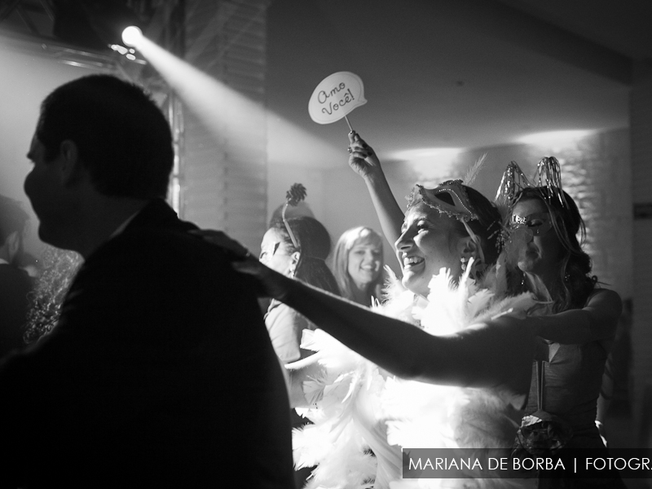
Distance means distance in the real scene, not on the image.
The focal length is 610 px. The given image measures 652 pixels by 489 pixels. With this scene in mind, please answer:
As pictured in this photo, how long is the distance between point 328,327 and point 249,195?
272 centimetres

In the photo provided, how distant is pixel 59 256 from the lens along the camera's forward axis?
96.9 inches

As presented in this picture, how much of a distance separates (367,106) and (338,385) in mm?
3587

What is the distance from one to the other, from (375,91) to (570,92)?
7.03ft

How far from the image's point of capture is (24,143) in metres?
2.98

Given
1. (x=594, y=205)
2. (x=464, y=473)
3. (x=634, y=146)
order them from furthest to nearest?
(x=594, y=205), (x=634, y=146), (x=464, y=473)

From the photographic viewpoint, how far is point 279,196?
3.85 meters

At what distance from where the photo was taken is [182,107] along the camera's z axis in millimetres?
3610

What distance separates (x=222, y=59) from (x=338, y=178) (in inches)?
51.6

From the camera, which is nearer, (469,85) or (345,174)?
(345,174)

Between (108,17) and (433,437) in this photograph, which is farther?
(108,17)

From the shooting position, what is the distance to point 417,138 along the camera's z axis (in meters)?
5.19

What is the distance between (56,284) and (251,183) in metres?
1.34

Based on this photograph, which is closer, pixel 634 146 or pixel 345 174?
pixel 345 174

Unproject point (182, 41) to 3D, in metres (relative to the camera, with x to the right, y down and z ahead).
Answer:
(-0.84, -1.20, 3.57)

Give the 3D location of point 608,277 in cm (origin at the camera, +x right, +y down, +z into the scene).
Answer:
(382, 45, 826)

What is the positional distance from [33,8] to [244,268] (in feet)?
13.0

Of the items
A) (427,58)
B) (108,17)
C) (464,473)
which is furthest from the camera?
(427,58)

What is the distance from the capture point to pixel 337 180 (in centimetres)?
261

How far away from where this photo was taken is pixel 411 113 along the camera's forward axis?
5.16 m

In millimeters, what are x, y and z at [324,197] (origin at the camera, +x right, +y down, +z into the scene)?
(-6, -231, 3004)

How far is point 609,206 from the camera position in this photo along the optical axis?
824 centimetres

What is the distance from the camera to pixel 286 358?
2.41 metres
